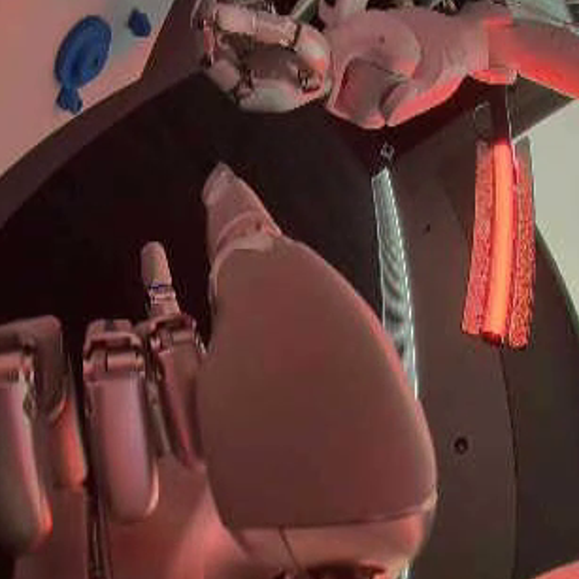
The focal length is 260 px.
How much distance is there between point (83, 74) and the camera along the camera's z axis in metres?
0.142

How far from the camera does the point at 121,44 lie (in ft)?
0.621

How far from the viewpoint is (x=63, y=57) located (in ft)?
0.380

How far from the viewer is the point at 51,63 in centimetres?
11.1

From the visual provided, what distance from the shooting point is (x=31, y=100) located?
0.371 feet

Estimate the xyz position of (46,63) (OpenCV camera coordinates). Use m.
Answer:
(-0.179, -0.151, 0.105)

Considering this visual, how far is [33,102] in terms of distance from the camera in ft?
0.381

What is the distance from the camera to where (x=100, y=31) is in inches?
5.20

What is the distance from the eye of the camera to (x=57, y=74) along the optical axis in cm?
12.4

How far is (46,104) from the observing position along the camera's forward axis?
134 millimetres
